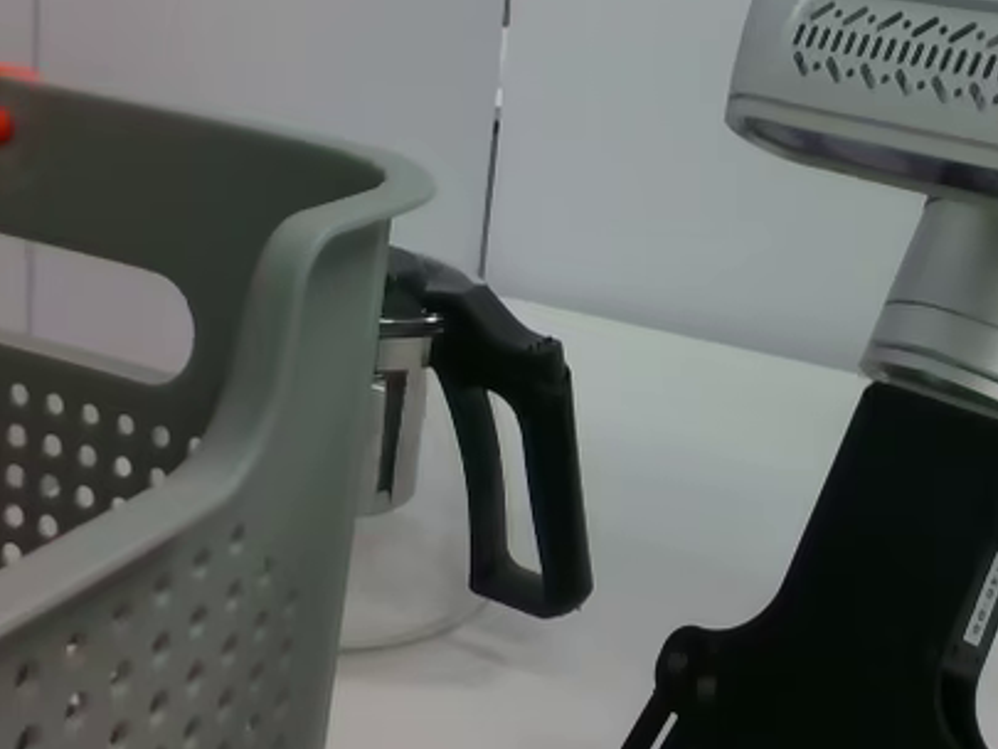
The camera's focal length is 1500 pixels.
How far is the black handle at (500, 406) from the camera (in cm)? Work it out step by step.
Real span ≈ 11.4 cm
Edge pixels: (464, 276), (557, 613)
Apparent span = sqrt((557 - 464)^2 + (613 - 276)^2) = 350 px
Depth = focal length * real span / apparent span = 1500 * 11.4 / 350 = 48.9 cm
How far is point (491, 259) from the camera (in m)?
0.916
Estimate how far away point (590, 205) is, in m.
0.894
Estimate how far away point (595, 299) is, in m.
0.908
